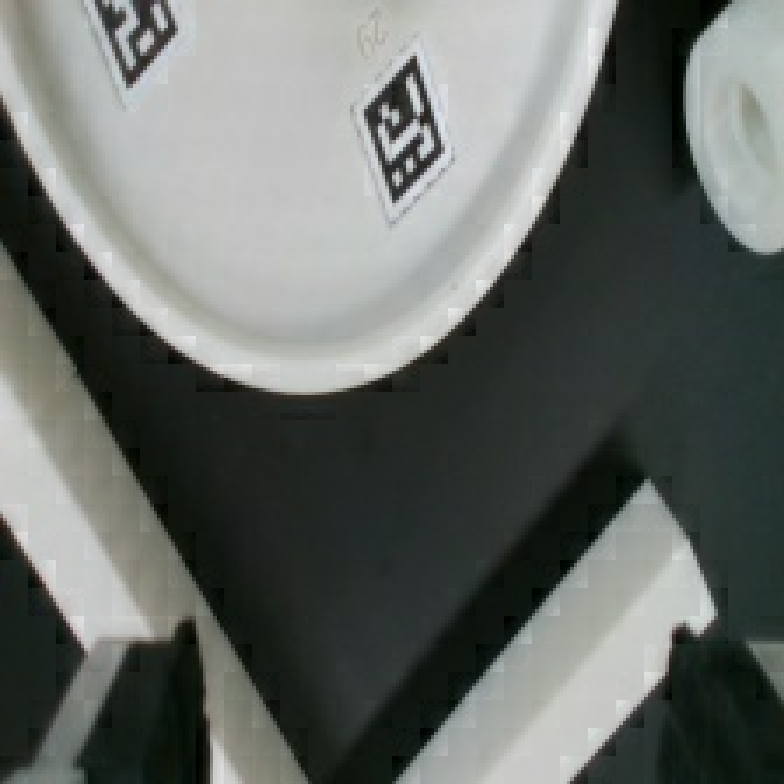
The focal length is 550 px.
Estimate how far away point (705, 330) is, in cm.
20.6
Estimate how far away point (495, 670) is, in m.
0.214
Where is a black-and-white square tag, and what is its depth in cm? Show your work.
Pixel: (400, 124)
Edges: (366, 143), (442, 117)
Span in the image = sqrt((442 - 366)**2 + (143 - 117)**2) = 80 px
Real span ~ 2.6 cm
Distance from the camera = focal length * real span / span in the image = 550 * 2.6 / 80 = 17.9 cm
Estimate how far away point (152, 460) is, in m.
0.205
